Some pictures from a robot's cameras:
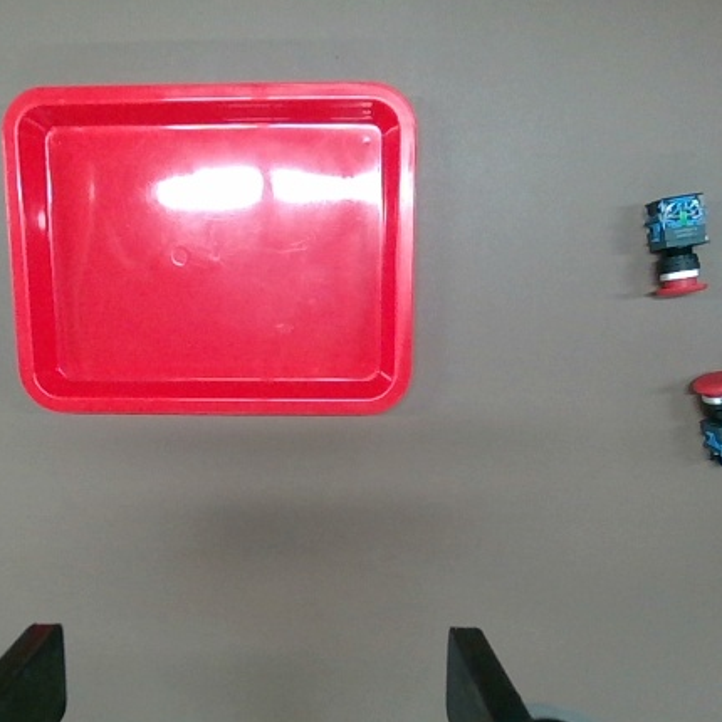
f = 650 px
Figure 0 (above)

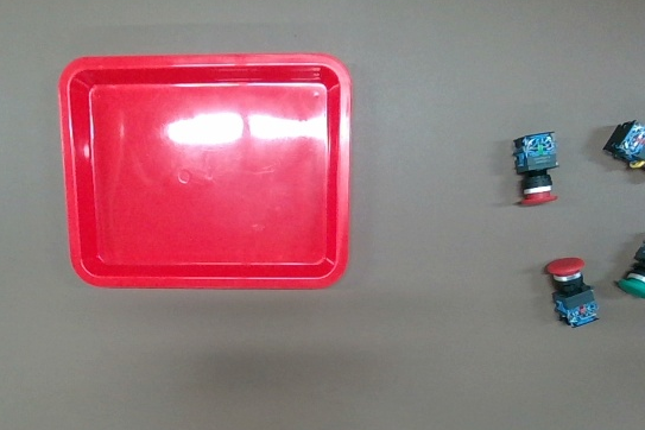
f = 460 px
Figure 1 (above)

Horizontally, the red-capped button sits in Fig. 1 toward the right.
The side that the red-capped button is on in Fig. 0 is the right.
